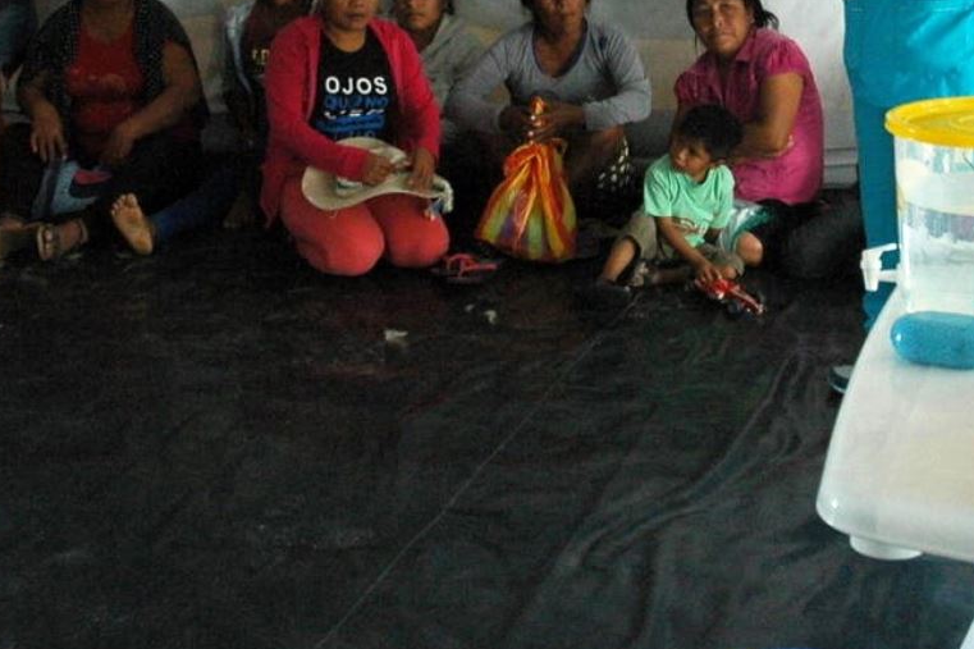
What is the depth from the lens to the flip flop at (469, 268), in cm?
484.0
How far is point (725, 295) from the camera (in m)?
4.46
